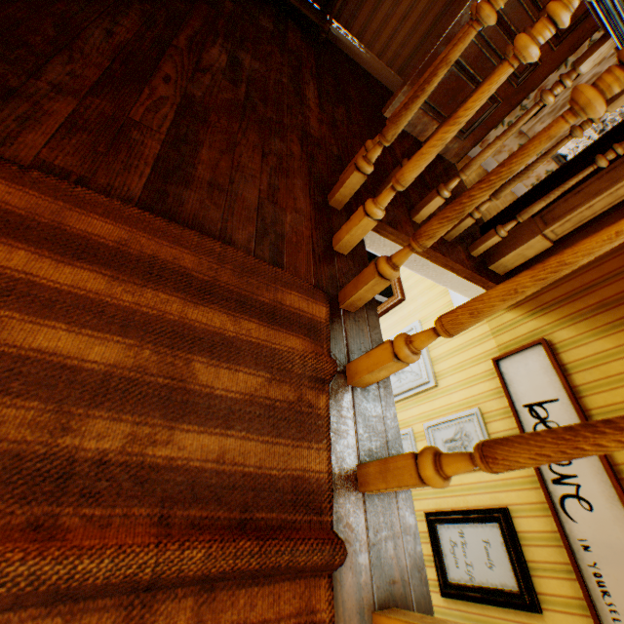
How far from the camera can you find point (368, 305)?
1.44 meters

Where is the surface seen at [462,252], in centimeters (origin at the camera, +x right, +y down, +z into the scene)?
(120, -48, 248)

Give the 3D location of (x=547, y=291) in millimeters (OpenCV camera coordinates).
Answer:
(1844, -164, 2443)

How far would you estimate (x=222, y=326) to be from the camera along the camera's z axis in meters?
0.93

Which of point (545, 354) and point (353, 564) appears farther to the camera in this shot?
point (545, 354)

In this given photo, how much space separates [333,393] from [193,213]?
32.2 inches

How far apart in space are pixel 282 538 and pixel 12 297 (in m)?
0.80

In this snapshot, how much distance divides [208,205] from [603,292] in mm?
2594

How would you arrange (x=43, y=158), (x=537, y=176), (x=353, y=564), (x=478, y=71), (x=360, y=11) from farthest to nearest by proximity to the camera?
(x=537, y=176) > (x=360, y=11) > (x=478, y=71) > (x=43, y=158) > (x=353, y=564)

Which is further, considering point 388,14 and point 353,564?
point 388,14

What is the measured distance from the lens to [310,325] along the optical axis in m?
1.14

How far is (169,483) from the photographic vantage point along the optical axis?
2.22 feet

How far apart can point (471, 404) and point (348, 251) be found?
202cm

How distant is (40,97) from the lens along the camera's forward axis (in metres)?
1.02

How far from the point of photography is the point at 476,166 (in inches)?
75.5

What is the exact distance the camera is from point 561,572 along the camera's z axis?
6.36ft

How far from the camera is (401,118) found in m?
1.36

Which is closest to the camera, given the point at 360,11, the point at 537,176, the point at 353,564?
the point at 353,564

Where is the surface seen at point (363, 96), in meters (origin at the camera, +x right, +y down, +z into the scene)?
(0.52, -2.19, 3.16)

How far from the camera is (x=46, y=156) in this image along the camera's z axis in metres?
0.93

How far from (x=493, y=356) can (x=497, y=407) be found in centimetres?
42

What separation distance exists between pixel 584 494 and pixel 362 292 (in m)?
2.03

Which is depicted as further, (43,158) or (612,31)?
(612,31)
